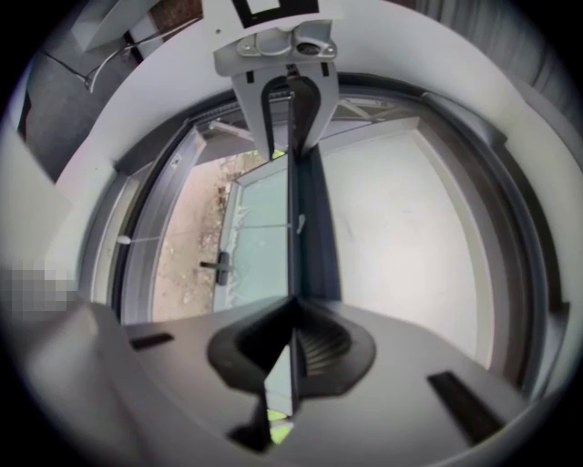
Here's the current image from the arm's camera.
Query: Figure out whether pixel (208, 205) or pixel (301, 179) is nearer the camera.
Result: pixel (301, 179)
Query: Determine the additional camera distance of pixel (219, 204) over pixel (350, 150). Give it in mm. Just the number.
Result: 1289
Query: Pixel (208, 205) and pixel (350, 150): distance? Give it in mm. Just the number.
Result: 1687
Query: Determine whether pixel (258, 166) is positioned at a distance of less than 1100 millimetres from the camera.
Result: yes
Query: What depth does the camera see pixel (403, 239) at? Give it in mm. Just the number.
Result: 260
Query: How far does pixel (347, 268) lie from the point of view of this shot? Give it in mm. Just the number.
Result: 298
